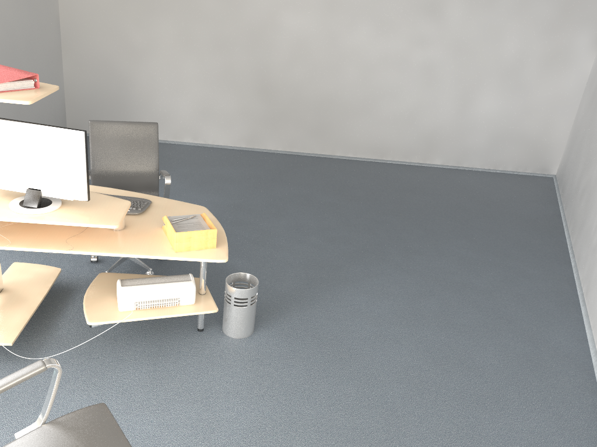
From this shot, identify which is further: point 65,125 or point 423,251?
point 65,125

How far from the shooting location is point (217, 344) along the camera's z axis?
10.6 ft

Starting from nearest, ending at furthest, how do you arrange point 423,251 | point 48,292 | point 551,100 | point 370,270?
point 48,292
point 370,270
point 423,251
point 551,100

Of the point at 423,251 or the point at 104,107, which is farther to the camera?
the point at 104,107

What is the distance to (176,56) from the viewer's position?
6.59 meters

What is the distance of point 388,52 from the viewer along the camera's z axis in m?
6.80

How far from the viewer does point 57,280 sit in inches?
144

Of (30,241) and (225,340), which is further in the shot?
(225,340)

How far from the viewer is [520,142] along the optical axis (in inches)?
295

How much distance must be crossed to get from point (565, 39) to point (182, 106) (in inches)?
204

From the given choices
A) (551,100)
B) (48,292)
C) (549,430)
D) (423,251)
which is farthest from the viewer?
(551,100)

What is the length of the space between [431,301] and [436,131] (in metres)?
3.91

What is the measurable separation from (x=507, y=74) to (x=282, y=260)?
4.67 metres

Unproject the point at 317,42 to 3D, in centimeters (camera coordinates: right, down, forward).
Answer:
(24, -234, 667)

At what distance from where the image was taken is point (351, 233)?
5012 mm

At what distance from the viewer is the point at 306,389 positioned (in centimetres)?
296

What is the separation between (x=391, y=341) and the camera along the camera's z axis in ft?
11.4

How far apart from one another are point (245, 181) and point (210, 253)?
330 cm

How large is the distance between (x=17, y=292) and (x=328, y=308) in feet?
6.74

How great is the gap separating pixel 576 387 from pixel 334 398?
158cm

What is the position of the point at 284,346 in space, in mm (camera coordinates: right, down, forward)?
(-87, 784, 3288)

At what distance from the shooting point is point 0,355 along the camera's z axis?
2.91 m

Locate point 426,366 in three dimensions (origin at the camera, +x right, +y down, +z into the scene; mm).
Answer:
(808, 908, 3265)
